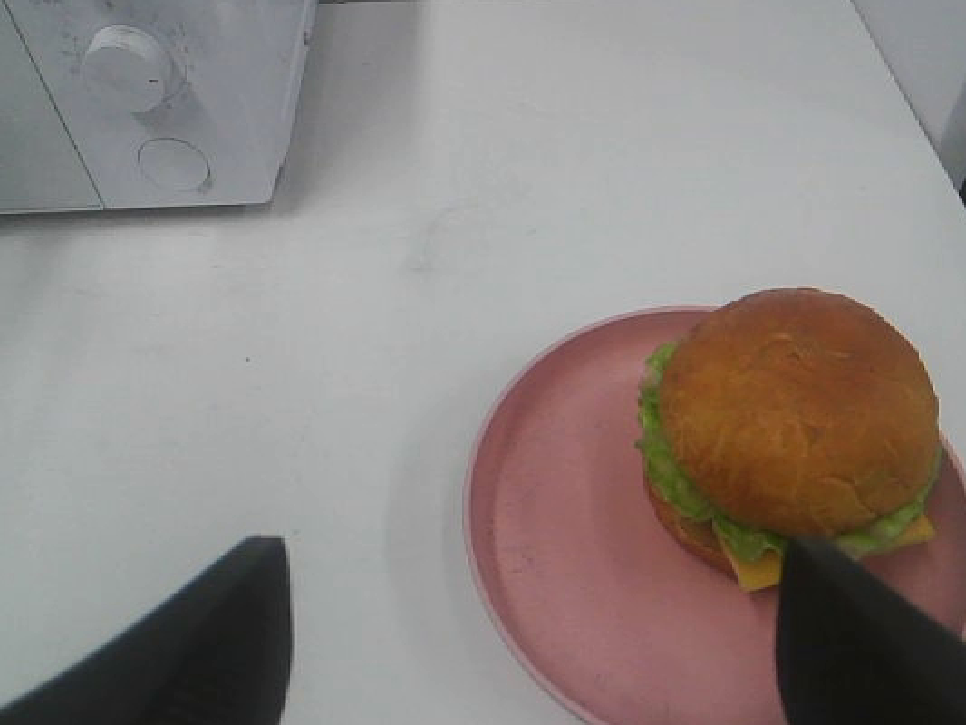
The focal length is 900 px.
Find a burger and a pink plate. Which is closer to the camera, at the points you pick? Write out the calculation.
Burger: at (792, 412), depth ≈ 30.4 cm
Pink plate: at (555, 562), depth ≈ 37.6 cm
Comparison: 30.4 < 37.6
Closer to the camera: burger
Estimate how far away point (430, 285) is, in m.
0.488
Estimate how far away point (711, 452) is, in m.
0.318
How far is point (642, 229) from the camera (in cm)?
51.4
